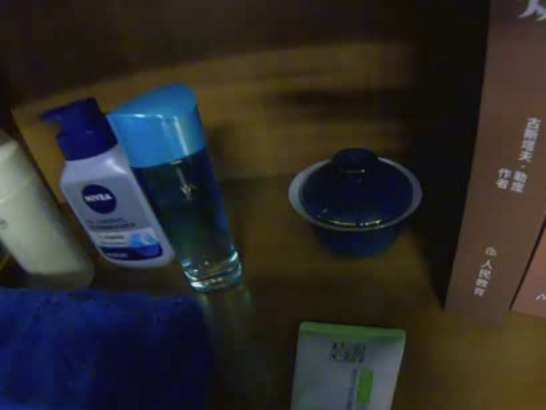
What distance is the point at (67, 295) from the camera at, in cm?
19.8

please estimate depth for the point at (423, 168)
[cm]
32.7

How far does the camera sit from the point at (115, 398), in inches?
5.8

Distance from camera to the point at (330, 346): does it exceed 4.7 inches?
Yep

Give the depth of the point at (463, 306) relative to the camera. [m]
0.207

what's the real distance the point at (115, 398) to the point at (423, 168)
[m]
0.280

